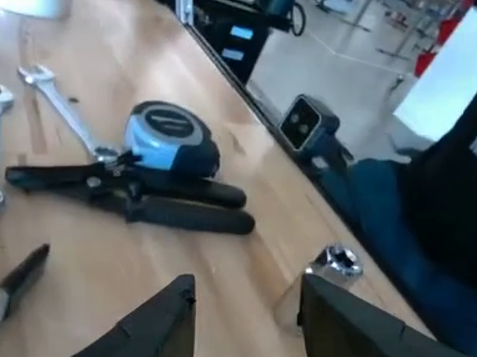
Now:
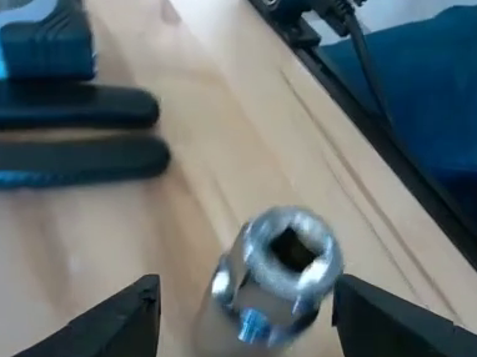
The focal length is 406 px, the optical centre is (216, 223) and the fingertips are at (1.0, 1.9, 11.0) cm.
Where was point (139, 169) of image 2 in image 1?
[240, 228]
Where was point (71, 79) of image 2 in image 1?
[199, 175]
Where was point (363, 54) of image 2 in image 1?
[350, 187]
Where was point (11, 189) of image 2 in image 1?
[176, 227]
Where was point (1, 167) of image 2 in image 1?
[176, 215]
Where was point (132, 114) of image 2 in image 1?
[233, 199]
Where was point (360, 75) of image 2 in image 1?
[347, 198]
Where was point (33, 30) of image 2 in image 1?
[192, 149]
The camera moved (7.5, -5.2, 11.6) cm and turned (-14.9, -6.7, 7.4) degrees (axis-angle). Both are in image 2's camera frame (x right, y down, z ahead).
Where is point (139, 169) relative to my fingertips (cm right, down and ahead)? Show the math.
Match in image 1: (240, 228)
Lens distortion: small
Without the rotation = (240, 228) rotated by (14.9, 6.7, -7.4) degrees = (283, 113)
Parallax in x = 283 − 139 = 144 px
Pixels from centre = 283 − 216 = 67 px
Depth = (focal length × move right − pixels from centre × move ahead) ÷ parallax = (406 × 7.5 − 67 × 11.6) ÷ 144 = (3045 − 777.2) ÷ 144 = 2267.8 ÷ 144 = 15.7 cm
Right of the camera = (x − centre x) × depth ÷ focal length = (139 − 216) × 15.7 ÷ 406 = -3.0 cm
Down from the camera = (y − centre y) × depth ÷ focal length = (169 − 223) × 15.7 ÷ 406 = -2.1 cm
Offset = (right, down, depth) − fingertips = (-3.0, -2.1, 15.7) − (1.0, 1.9, 11.0) = (-4.0, -4.0, 4.7) cm
Would the fingertips close on that exact spot? no
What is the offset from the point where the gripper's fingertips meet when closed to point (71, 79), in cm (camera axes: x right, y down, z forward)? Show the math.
Match in image 1: (199, 175)
Lens distortion: small
Without the rotation = (199, 175) rotated by (14.9, 6.7, -7.4) degrees = (233, 62)
Parallax in x = 233 − 71 = 162 px
Pixels from centre = 233 − 216 = 17 px
Depth = (focal length × move right − pixels from centre × move ahead) ÷ parallax = (406 × 7.5 − 17 × 11.6) ÷ 162 = (3045 − 197.2) ÷ 162 = 2847.8 ÷ 162 = 17.6 cm
Right of the camera = (x − centre x) × depth ÷ focal length = (71 − 216) × 17.6 ÷ 406 = -6.3 cm
Down from the camera = (y − centre y) × depth ÷ focal length = (79 − 223) × 17.6 ÷ 406 = -6.2 cm
Offset = (right, down, depth) − fingertips = (-6.3, -6.2, 17.6) − (1.0, 1.9, 11.0) = (-7.3, -8.1, 6.6) cm
Would the fingertips close on that exact spot? no
